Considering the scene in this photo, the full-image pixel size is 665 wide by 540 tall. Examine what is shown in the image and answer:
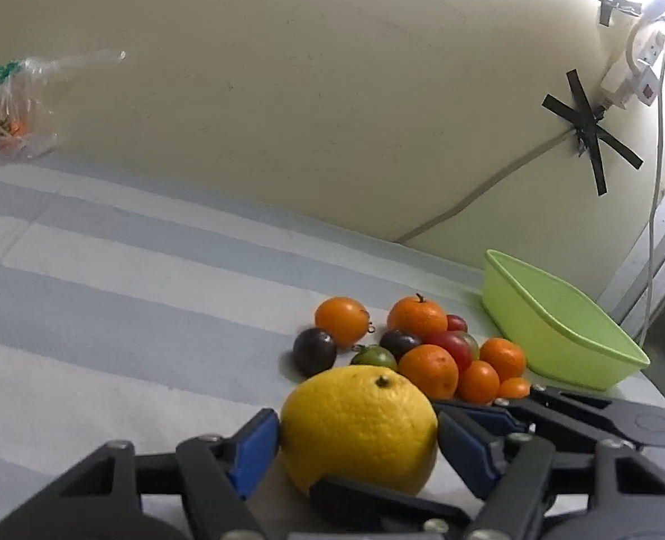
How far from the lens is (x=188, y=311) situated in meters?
0.237

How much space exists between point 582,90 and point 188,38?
485 millimetres

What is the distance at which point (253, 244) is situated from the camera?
0.355 meters

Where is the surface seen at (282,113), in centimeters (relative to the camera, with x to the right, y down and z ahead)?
(-5.5, -16.9, 42.7)

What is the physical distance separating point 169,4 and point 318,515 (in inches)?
17.69

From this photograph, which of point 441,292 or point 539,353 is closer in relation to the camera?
point 539,353

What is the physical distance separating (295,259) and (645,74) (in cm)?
48.4

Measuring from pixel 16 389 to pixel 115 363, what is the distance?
0.175ft

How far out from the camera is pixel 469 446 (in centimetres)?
10.5

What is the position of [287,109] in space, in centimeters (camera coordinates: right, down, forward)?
(-5.0, -17.4, 42.6)

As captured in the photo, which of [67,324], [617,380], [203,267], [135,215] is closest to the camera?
[67,324]

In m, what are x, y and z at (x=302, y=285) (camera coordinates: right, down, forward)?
(-0.023, 0.011, 0.320)

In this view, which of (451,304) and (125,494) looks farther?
(451,304)

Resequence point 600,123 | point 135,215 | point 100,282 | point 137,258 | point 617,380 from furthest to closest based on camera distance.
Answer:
point 600,123
point 617,380
point 135,215
point 137,258
point 100,282

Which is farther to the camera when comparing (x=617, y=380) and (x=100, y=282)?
(x=617, y=380)

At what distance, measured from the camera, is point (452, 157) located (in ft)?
1.601

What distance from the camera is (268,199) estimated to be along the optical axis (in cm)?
47.3

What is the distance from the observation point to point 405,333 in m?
0.258

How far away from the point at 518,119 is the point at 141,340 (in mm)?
487

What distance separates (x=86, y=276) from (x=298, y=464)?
179 millimetres

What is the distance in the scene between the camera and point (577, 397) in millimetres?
165

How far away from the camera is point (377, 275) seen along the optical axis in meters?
0.398

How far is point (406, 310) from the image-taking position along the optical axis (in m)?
0.281
